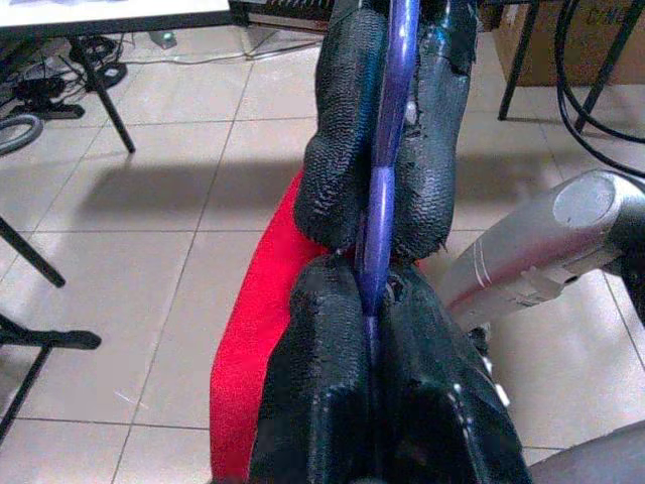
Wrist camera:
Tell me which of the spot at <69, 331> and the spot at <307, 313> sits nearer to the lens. The spot at <307, 313> sits closer.
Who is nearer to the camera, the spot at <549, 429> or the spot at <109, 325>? The spot at <549, 429> is nearer the lens.
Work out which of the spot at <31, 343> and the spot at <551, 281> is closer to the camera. Should be the spot at <551, 281>.
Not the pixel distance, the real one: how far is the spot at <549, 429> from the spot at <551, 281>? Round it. Roughly 21 inches in a straight line.
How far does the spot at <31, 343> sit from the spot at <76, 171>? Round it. It's about 24 inches.
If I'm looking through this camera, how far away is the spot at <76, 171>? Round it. Maybe 53 inches.
